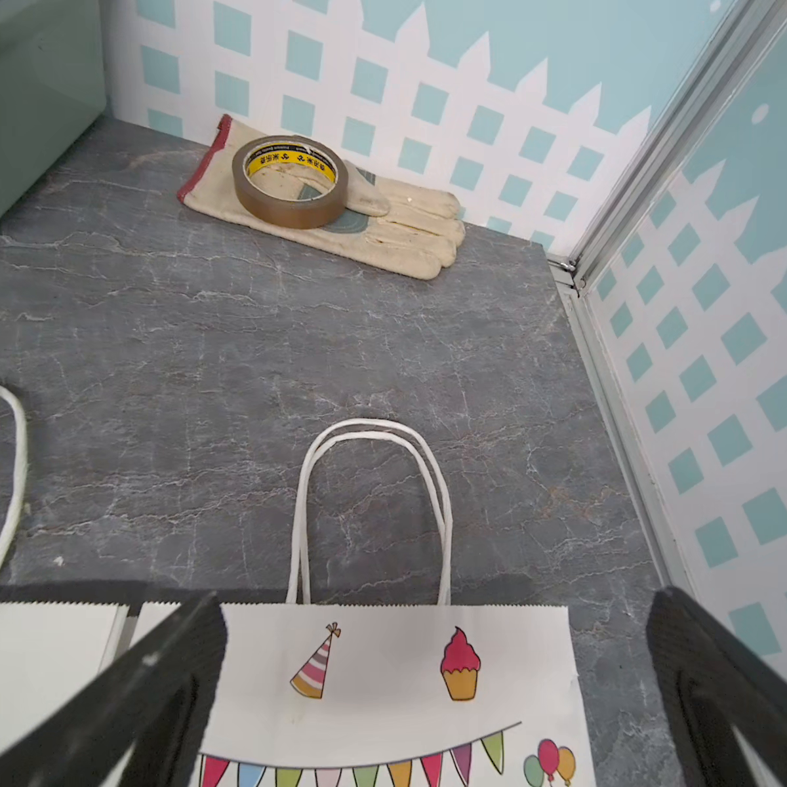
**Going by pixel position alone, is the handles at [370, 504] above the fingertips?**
yes

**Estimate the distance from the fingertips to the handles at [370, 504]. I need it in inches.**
7.0 inches

